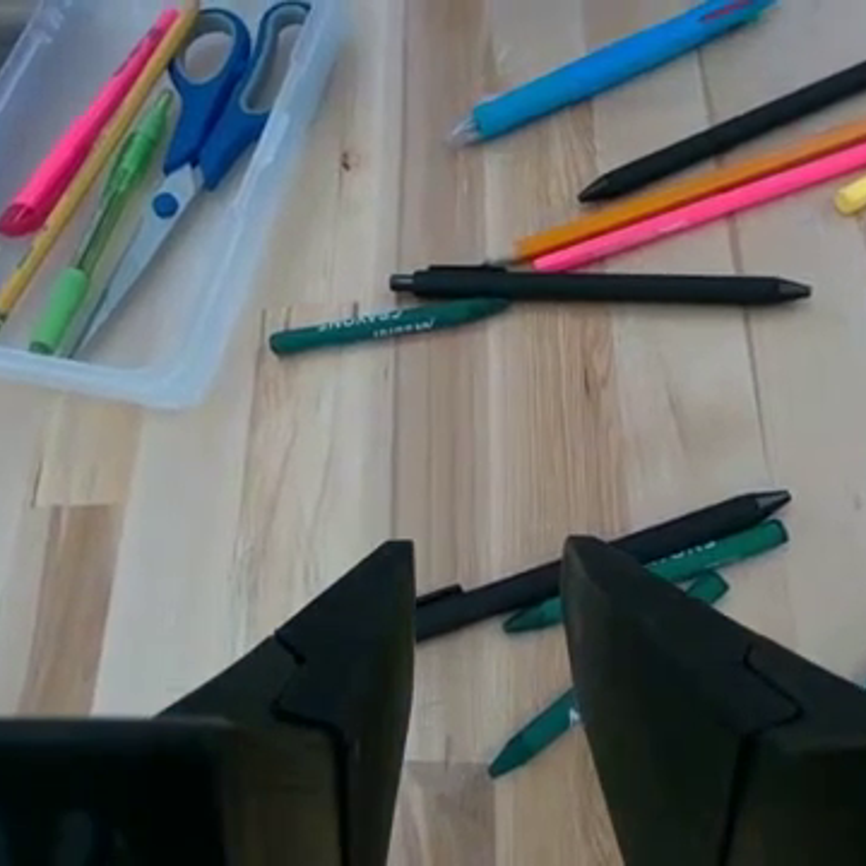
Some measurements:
- A person stands opposite the camera, facing it. Is 'reach right from the blue-handled scissors at (227, 99)' the right advice for getting the green marker at (722, 552)? Return JSON.
- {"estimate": "no"}
- Going by the picture, should the blue-handled scissors at (227, 99) be shifted right or left to make it less off-centre? Return JSON.
- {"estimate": "right"}
- With +z pointing forward from the camera, does the green marker at (722, 552) have the greater z coordinate compared with the blue-handled scissors at (227, 99)? Return JSON.
- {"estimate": "no"}
- If the camera panned left, would the green marker at (722, 552)'s distance from the centre of the view grow? Return JSON.
- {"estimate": "yes"}
